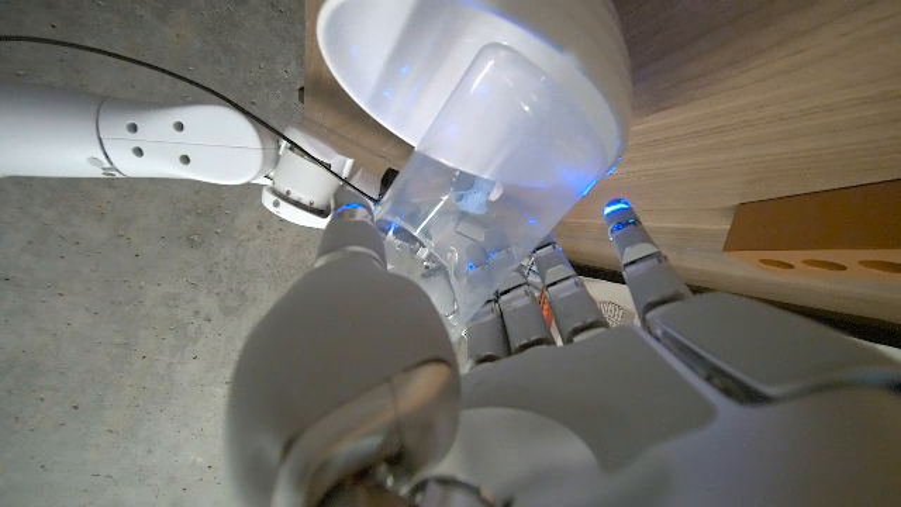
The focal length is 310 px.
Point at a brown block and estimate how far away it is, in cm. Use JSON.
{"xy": [824, 233], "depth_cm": 19.4}
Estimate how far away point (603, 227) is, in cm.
45.6
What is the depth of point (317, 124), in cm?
50.6
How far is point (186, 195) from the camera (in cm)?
62.2
